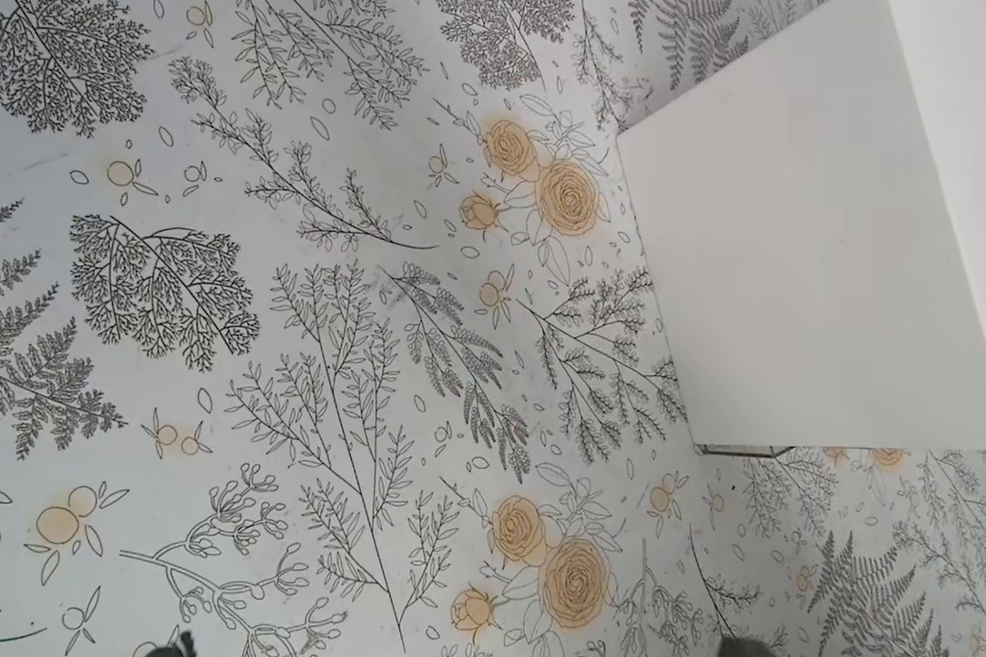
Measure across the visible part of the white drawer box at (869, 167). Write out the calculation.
Physical span ≈ 16.5 cm
Edges: (824, 4), (949, 449)
Span in the image = √((949 - 824)² + (449 - 4)²) = 462 px
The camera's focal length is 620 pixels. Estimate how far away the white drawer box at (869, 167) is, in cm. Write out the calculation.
Distance from the camera = focal length × physical span / span in the image = 620 × 16.5 / 462 = 22.1 cm
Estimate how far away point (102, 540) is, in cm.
22.0
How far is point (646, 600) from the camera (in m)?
0.313
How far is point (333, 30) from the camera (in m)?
0.284
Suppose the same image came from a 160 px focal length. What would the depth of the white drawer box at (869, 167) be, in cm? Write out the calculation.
Distance from the camera = focal length × physical span / span in the image = 160 × 16.5 / 462 = 5.7 cm
